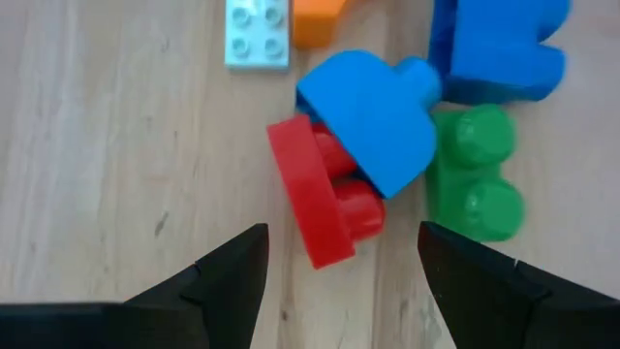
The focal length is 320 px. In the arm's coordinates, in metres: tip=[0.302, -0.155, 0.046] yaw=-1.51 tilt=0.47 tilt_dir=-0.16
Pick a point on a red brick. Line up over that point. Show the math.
Red brick: pixel (325, 198)
Spot straight below the gripper: (332, 229)
Offset right in the picture ≈ -0.003 m
Offset up in the picture ≈ 0.013 m
Picture right, in the arm's axes = (cos(yaw), sin(yaw)) = (cos(-1.51), sin(-1.51)) = (0.061, -0.998)
Picture up, in the arm's axes = (-sin(yaw), cos(yaw)) = (0.998, 0.061)
Move = offset right * picture right + offset up * picture up = -0.003 * (0.061, -0.998) + 0.013 * (0.998, 0.061) = (0.013, 0.004) m
Goal = tip + move = (0.302, -0.155) + (0.013, 0.004) = (0.315, -0.151) m
Length of the move = sqrt(0.013^2 + 0.004^2) = 0.014 m
Lined up before moving (within 0.02 m)? 0.014 < 0.02, so yes
